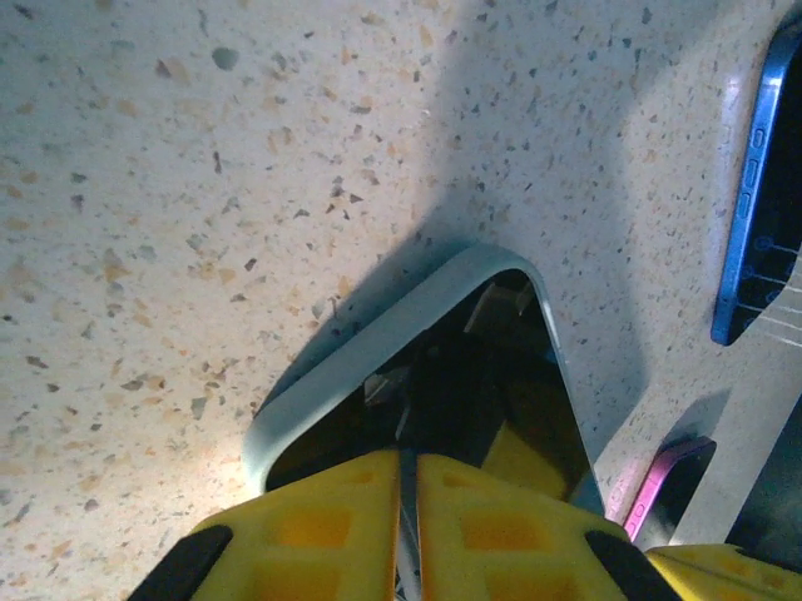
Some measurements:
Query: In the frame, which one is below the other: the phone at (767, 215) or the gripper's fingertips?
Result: The gripper's fingertips.
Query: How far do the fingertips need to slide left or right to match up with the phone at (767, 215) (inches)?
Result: 6.1 right
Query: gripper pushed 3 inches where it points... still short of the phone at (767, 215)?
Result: Yes.
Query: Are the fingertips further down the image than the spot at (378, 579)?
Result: No.
